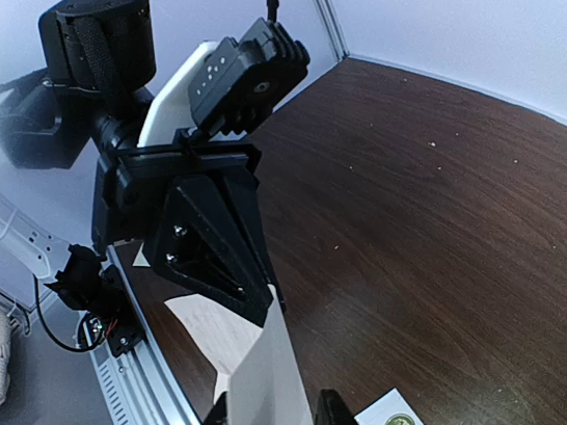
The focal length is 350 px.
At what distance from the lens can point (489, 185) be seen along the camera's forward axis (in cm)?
44.4

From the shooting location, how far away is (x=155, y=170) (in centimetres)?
15.8

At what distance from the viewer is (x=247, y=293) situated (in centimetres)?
16.1

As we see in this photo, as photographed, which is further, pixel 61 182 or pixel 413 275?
pixel 61 182

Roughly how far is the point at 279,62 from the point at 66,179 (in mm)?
630

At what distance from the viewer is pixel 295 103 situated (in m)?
0.75

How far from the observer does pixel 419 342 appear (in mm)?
356

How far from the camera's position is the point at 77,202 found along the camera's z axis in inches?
24.79

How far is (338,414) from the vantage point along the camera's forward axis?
75mm

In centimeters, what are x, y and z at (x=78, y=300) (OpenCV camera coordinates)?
(-31.4, 13.5, 46.6)

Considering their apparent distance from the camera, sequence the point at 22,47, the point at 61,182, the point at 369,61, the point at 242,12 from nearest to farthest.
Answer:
the point at 22,47 → the point at 61,182 → the point at 242,12 → the point at 369,61

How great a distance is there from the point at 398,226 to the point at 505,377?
0.799 ft

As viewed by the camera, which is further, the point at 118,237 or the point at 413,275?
the point at 413,275

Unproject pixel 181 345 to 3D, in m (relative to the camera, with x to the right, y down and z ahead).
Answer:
(-0.146, 0.190, 0.466)

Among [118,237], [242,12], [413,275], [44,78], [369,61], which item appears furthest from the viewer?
[369,61]

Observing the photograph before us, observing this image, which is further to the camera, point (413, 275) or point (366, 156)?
point (366, 156)

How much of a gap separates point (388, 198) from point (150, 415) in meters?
0.46

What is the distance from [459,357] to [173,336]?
385 mm

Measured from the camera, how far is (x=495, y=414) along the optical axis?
272 millimetres

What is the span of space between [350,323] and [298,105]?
50.2 cm

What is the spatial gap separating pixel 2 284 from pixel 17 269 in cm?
5.3

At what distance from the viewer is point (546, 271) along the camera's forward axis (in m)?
0.34

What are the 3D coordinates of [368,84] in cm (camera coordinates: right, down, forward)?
(18.1, -27.2, 70.4)
